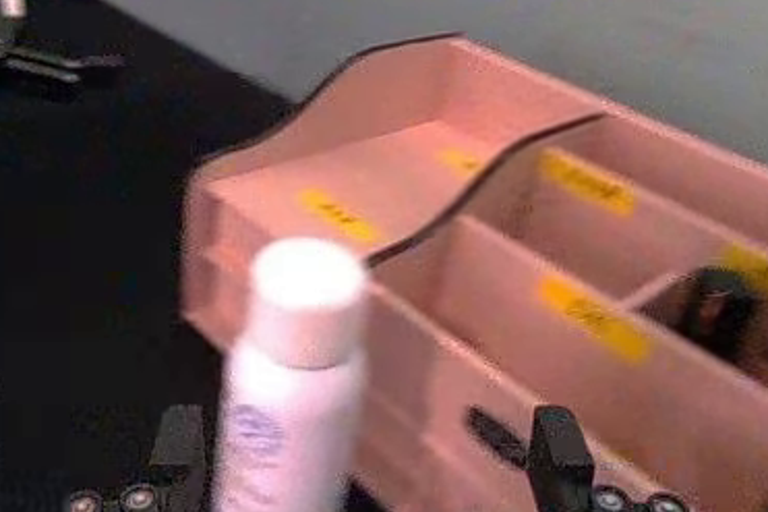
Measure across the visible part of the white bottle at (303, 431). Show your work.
Actual span ≈ 4.3 cm
Edges: (219, 422), (355, 437)
Apparent span = √((355 - 219)² + (437 - 422)²) = 137 px
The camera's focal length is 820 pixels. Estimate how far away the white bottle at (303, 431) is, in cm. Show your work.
Depth = focal length · actual span / apparent span = 820 · 4.3 / 137 = 25.7 cm
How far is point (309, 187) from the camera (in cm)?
41.3
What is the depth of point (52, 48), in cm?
76.3
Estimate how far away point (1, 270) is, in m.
0.460
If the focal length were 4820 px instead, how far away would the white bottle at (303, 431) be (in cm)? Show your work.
Depth = focal length · actual span / apparent span = 4820 · 4.3 / 137 = 151.3 cm
